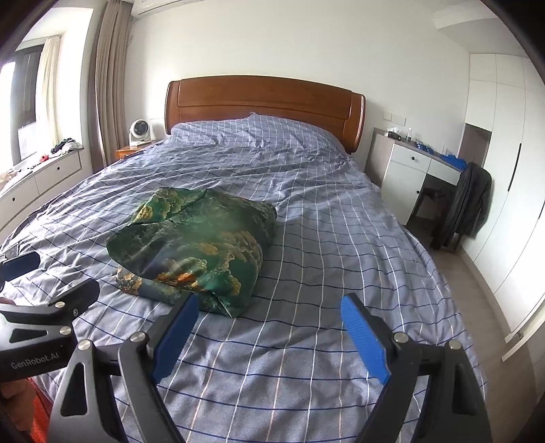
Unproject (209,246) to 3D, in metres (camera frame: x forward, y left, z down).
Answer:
(0.321, 0.094, 0.016)

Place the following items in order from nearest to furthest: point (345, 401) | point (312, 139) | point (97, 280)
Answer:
point (345, 401) → point (97, 280) → point (312, 139)

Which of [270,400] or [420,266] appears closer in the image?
[270,400]

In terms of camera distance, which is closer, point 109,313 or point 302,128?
point 109,313

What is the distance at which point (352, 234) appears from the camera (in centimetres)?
57.8

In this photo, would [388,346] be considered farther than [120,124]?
No

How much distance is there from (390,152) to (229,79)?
1480 millimetres

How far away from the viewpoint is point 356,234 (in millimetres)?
581

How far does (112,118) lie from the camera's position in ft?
4.93

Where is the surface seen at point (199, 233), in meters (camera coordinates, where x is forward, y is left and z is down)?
(0.338, 0.116, -0.004)

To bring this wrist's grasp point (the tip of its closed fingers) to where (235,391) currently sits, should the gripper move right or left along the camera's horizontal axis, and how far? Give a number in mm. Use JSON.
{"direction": "left", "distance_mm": 47}

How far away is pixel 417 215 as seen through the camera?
1.95m

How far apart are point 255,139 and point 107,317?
1368 mm

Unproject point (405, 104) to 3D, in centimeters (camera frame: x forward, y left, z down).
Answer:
(142.6, -133.6, -128.3)

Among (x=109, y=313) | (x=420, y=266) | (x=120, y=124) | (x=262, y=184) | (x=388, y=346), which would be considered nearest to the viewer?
(x=388, y=346)

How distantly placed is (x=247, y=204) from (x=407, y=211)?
5.611 ft

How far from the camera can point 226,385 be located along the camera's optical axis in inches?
9.05

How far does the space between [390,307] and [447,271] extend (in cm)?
151.0

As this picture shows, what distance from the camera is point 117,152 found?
5.131ft

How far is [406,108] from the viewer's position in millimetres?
1447

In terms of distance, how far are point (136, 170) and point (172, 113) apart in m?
1.15

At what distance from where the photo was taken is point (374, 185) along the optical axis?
1.02 m

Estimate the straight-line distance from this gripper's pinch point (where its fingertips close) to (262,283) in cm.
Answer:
27.9

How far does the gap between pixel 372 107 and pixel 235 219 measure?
1.92 metres

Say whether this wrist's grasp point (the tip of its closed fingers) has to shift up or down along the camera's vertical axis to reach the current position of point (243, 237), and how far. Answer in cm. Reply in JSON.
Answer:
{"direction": "up", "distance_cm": 3.4}

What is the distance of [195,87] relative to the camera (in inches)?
57.82

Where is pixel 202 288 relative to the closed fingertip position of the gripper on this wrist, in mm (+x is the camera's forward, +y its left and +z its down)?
(154, 96, 39)
